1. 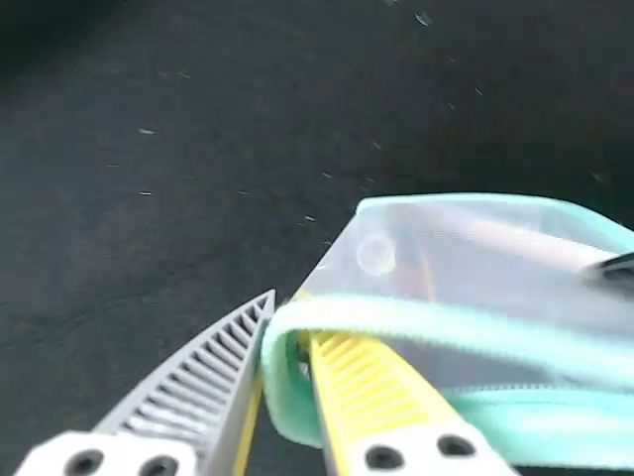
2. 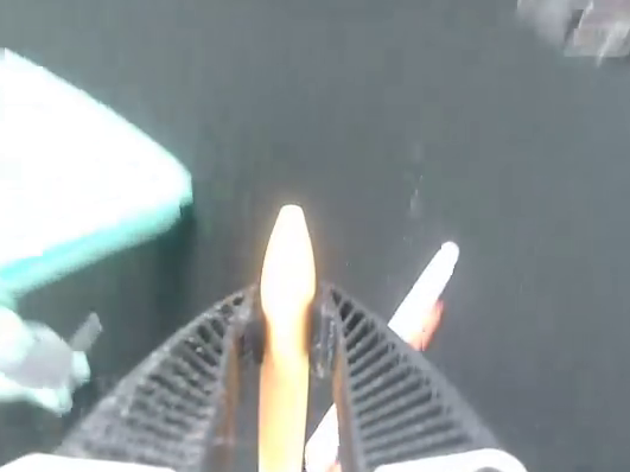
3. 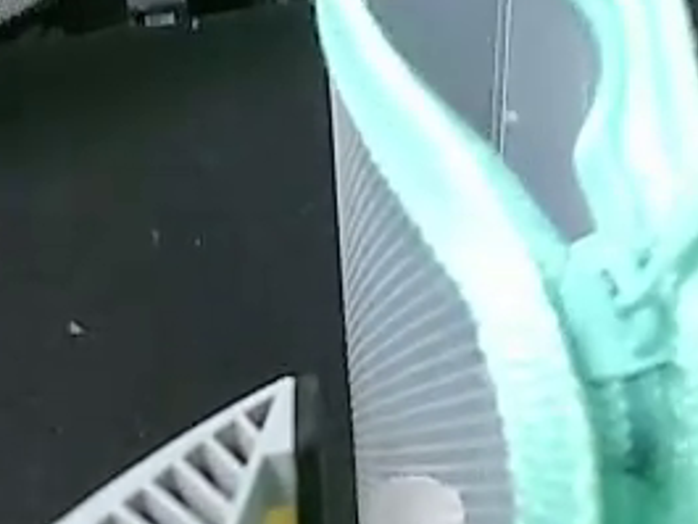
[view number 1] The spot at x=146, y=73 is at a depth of 373 mm.
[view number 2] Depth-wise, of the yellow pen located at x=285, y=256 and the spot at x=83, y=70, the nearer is the yellow pen located at x=285, y=256.
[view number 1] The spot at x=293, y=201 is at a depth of 326 mm.
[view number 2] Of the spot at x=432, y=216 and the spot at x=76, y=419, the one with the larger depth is the spot at x=432, y=216.
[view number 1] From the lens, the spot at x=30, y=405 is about 310 mm away.
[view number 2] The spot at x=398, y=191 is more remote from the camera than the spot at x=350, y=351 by 233 mm.
